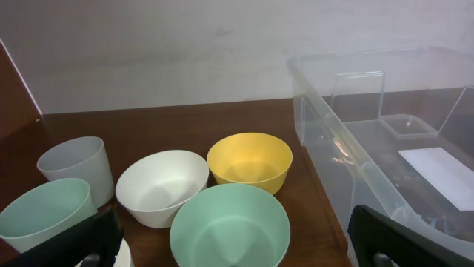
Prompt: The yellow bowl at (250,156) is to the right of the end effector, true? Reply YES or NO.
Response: YES.

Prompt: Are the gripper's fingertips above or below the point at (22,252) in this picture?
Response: Above.

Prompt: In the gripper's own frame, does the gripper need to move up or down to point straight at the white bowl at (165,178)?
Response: Down.

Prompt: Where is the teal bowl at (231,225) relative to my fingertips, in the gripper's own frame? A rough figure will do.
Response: Left 1 cm, then down 15 cm, then forward 14 cm.

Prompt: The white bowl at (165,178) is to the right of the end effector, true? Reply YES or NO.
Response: NO.

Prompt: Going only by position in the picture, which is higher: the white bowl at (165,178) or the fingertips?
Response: The white bowl at (165,178).

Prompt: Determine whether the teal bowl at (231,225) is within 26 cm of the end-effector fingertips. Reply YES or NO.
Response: YES.

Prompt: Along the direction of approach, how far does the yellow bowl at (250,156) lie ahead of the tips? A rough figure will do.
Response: 27 cm.

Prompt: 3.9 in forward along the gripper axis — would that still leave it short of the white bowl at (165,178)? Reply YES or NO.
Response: YES.

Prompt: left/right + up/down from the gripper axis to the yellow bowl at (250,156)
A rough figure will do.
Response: Right 2 cm, then down 14 cm.

